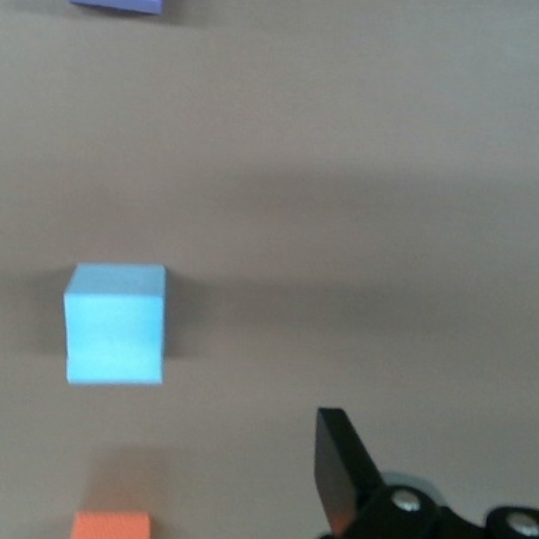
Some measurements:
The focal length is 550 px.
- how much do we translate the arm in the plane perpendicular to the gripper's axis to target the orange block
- 6 centimetres left; 22 centimetres down
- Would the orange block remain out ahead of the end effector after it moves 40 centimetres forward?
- Nope
